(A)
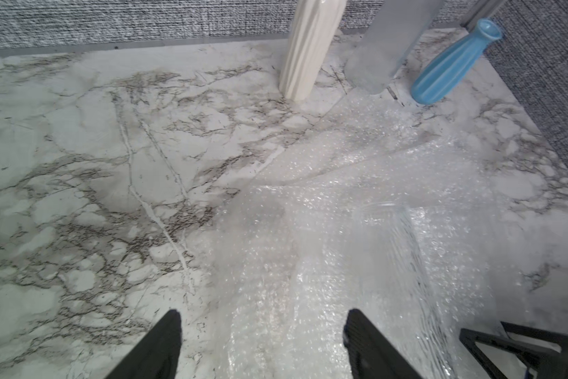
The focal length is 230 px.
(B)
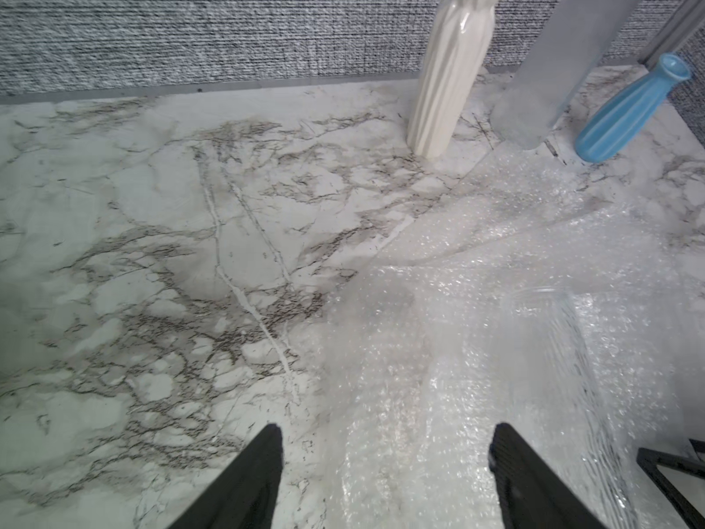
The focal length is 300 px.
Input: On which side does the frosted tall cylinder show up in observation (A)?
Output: right
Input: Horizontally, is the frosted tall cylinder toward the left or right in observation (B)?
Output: right
